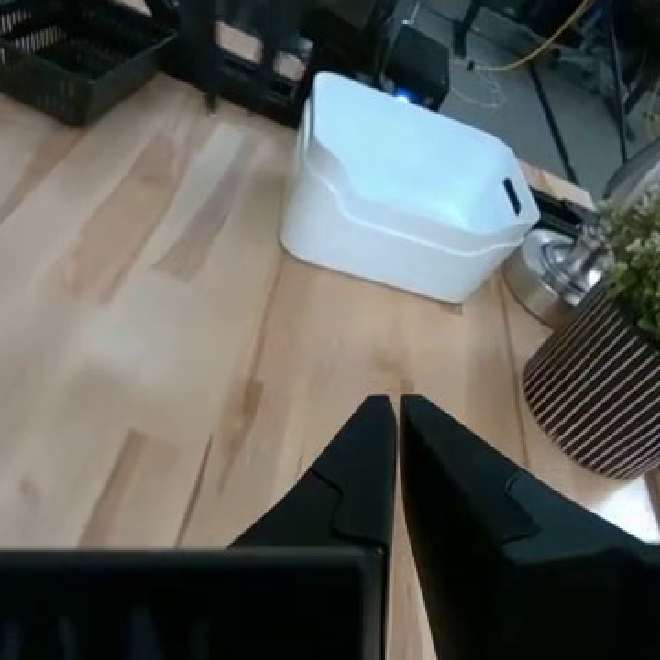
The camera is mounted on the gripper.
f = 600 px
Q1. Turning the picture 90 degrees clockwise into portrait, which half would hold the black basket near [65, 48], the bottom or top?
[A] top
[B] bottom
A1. A

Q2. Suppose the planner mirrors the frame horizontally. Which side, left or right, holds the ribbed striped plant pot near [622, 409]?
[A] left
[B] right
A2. A

